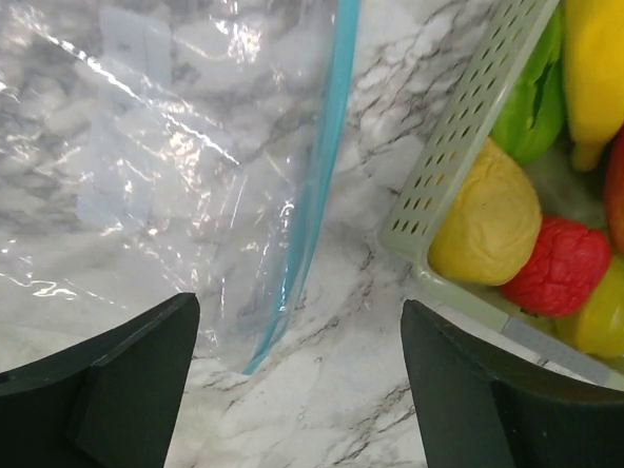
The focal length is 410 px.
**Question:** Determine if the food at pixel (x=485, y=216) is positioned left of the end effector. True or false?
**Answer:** False.

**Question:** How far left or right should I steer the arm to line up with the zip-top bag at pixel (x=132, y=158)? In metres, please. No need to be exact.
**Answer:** Left: 0.10 metres.

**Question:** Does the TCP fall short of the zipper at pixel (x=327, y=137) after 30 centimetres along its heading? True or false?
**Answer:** False.

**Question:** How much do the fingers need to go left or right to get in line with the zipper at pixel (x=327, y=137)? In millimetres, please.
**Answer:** Right: 15 millimetres.

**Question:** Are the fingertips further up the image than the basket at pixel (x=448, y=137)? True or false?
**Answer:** False.

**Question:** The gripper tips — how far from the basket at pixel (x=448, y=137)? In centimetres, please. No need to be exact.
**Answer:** 15 centimetres.

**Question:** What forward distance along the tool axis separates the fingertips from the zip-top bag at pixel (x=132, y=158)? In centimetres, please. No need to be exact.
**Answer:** 12 centimetres.

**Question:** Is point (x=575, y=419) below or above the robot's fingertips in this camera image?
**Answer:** Below.

